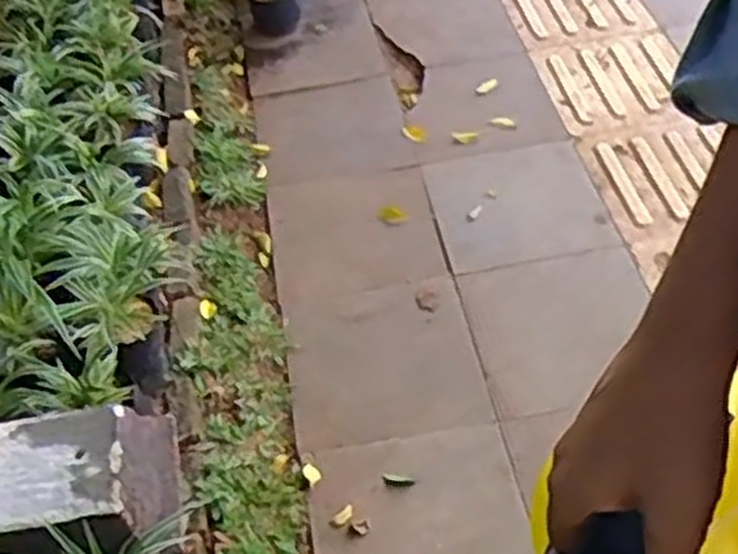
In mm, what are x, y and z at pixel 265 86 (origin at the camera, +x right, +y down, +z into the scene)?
(-232, -427, 2014)

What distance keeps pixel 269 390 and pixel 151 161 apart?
0.526 metres

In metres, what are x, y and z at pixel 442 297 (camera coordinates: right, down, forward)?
(0.127, 0.035, 1.563)

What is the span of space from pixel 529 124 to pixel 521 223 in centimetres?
31.1

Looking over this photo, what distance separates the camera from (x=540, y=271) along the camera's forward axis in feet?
5.199

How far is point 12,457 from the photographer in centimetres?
104.0

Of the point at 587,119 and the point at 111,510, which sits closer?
the point at 111,510

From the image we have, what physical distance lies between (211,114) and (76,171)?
0.460 metres

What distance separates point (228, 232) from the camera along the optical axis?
1.688 metres

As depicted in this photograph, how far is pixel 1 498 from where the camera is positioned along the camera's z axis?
3.279 ft

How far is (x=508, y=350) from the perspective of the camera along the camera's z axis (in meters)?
1.467

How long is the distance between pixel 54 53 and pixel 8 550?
1.097 meters

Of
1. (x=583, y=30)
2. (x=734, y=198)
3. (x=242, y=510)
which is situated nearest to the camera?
(x=734, y=198)

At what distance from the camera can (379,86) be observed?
2.005 m

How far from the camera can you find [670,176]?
5.638ft

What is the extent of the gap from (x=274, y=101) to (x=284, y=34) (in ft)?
0.976

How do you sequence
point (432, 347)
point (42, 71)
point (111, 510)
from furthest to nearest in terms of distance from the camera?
point (42, 71) > point (432, 347) > point (111, 510)

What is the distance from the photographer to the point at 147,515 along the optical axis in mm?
1049

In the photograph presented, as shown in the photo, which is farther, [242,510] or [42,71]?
[42,71]

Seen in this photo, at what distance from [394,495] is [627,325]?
0.483 meters

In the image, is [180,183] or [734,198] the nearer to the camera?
[734,198]

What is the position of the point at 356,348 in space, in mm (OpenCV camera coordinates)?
(-22, 119, 1494)

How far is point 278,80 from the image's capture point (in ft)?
6.660
